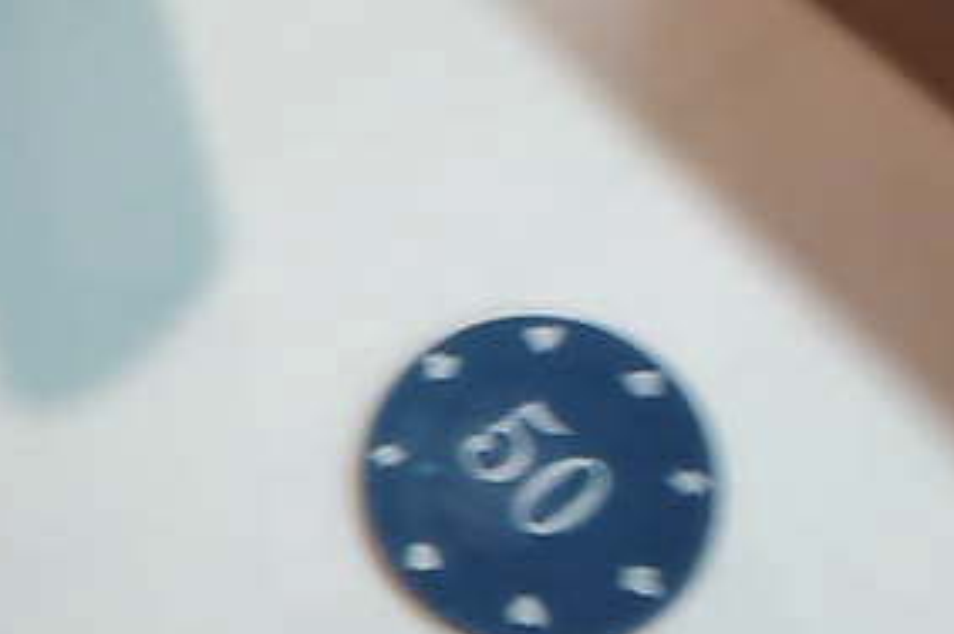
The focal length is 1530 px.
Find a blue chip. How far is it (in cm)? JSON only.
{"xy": [541, 477], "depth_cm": 16.7}
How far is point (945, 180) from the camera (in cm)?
18.0
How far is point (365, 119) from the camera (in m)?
0.196
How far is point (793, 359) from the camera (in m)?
0.171
